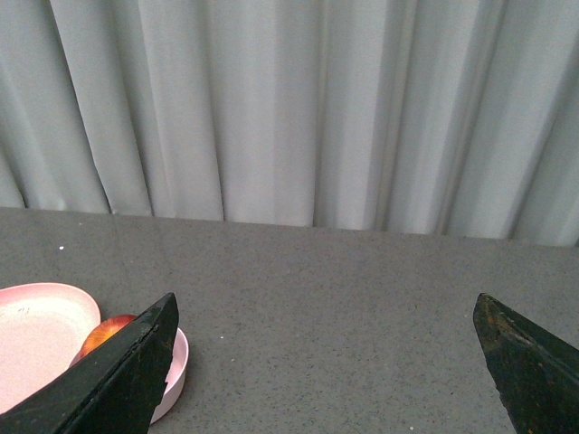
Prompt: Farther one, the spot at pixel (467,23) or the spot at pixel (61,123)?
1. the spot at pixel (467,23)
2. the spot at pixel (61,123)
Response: 2

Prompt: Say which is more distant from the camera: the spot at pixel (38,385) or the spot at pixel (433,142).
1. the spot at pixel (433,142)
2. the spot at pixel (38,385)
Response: 1

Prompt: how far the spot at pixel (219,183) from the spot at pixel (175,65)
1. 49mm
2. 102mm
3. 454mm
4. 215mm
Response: 4

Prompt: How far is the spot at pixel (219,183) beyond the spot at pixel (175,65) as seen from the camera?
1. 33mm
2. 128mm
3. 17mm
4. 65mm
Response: 2

